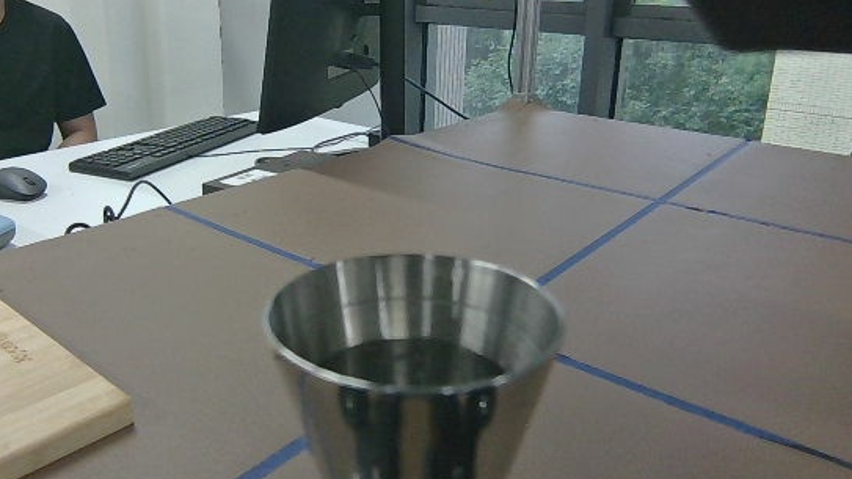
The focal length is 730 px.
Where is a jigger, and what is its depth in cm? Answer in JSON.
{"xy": [415, 357], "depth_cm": 15.7}
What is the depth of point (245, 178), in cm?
103.5
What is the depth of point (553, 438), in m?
0.424
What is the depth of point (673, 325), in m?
0.559
